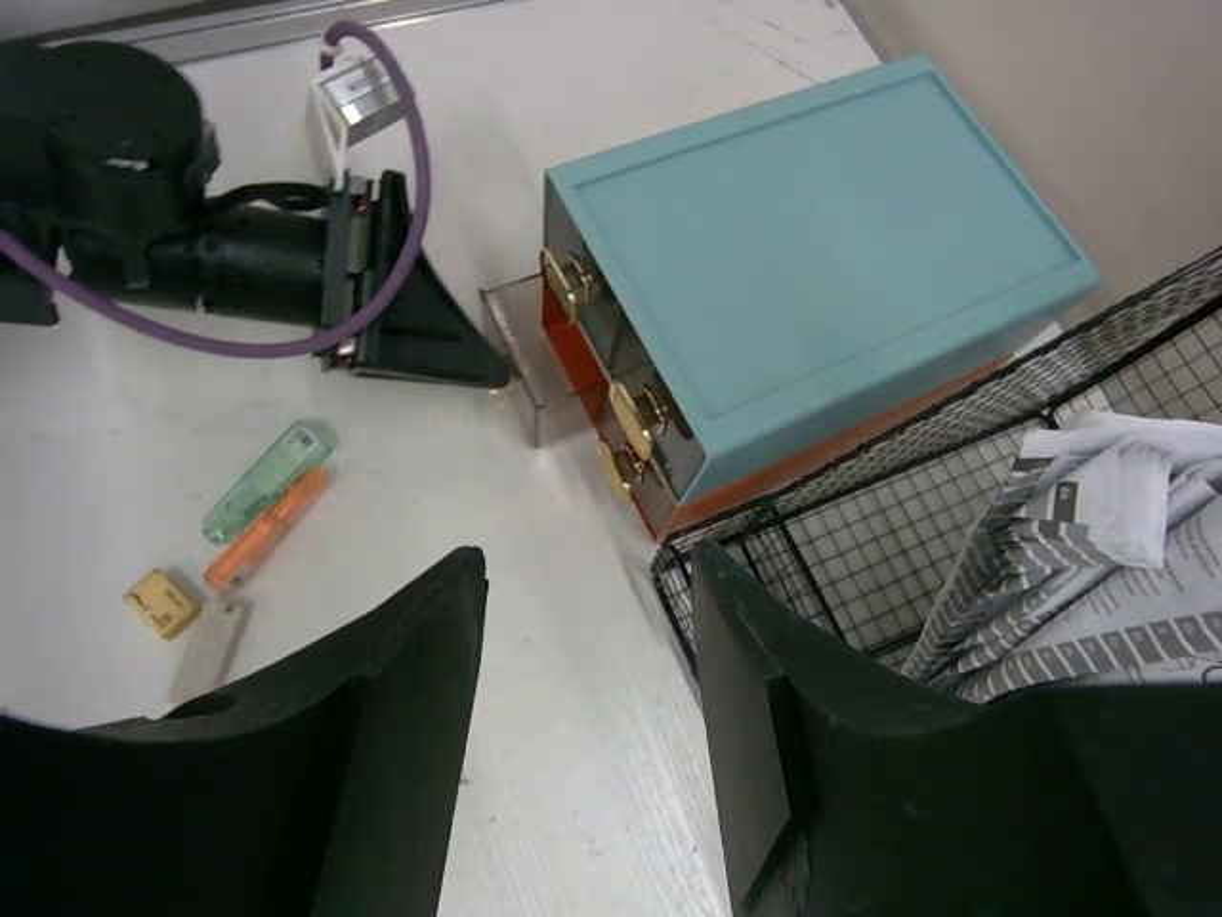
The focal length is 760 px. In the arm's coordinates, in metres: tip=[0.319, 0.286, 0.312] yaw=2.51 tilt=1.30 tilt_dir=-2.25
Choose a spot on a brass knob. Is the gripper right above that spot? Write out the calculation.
Brass knob: at (621, 467)
Spot straight below the gripper: (536, 712)
Gap right in the picture ≈ 0.041 m
Gap up in the picture ≈ 0.123 m
Picture right, in the arm's axes = (cos(yaw), sin(yaw)) = (cos(2.51), sin(2.51)) = (-0.807, 0.590)
Picture up, in the arm's axes = (-sin(yaw), cos(yaw)) = (-0.590, -0.807)
Move = gap right · picture right + gap up · picture up = 0.041 · (-0.807, 0.590) + 0.123 · (-0.590, -0.807) = (-0.106, -0.075) m
New position = tip + move = (0.319, 0.286) + (-0.106, -0.075) = (0.213, 0.211) m
Distance to move = √((-0.106)² + (-0.075)²) = 0.130 m
Lined up (within 0.02 m)? 0.130 ≥ 0.02, so no
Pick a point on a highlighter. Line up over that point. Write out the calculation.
Highlighter: at (264, 533)
Spot straight below the gripper: (536, 712)
Gap right in the picture ≈ -0.151 m
Gap up in the picture ≈ 0.091 m
Picture right, in the arm's axes = (cos(yaw), sin(yaw)) = (cos(2.51), sin(2.51)) = (-0.807, 0.590)
Picture up, in the arm's axes = (-sin(yaw), cos(yaw)) = (-0.590, -0.807)
Move = gap right · picture right + gap up · picture up = -0.151 · (-0.807, 0.590) + 0.091 · (-0.590, -0.807) = (0.068, -0.163) m
New position = tip + move = (0.319, 0.286) + (0.068, -0.163) = (0.387, 0.123) m
Distance to move = √(0.068² + (-0.163)²) = 0.177 m
Already lined up (within 0.02 m)? 0.177 ≥ 0.02, so no
